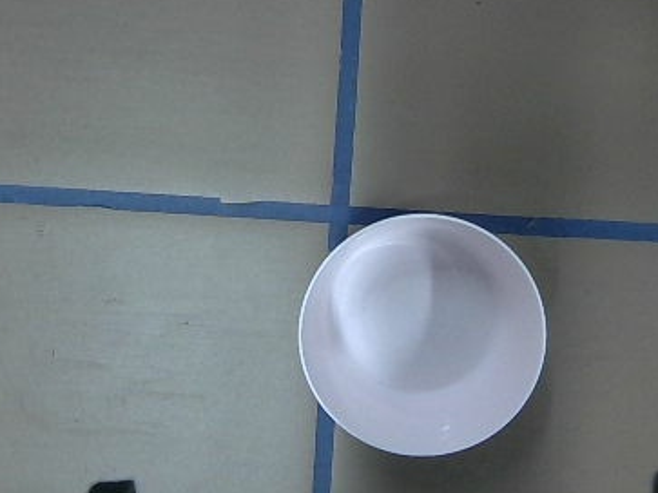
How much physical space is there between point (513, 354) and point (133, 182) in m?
0.219

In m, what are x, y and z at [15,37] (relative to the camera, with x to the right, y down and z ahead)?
(-0.166, -0.111, 0.438)

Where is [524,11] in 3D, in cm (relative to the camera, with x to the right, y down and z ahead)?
(10.1, -12.1, 42.6)

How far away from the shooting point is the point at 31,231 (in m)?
0.455

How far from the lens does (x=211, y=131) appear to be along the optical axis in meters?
0.443

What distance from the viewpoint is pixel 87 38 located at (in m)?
0.437

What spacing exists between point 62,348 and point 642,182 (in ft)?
1.063

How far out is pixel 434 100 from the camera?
43.6 cm

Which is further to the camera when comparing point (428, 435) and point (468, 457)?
point (468, 457)

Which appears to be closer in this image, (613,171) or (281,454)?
(613,171)

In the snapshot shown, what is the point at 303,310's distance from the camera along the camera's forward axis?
0.414 meters

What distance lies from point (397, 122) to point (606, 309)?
0.488 ft

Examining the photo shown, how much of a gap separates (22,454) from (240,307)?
150mm

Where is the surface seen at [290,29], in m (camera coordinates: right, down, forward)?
(-0.020, -0.113, 0.432)

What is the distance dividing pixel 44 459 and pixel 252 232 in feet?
0.573

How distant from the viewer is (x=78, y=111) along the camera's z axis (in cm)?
44.4

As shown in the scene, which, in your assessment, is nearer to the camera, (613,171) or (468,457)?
(613,171)

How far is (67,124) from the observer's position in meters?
0.445

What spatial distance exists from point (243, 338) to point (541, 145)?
0.189m

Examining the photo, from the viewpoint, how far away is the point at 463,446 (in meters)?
0.420

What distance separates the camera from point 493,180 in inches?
17.38
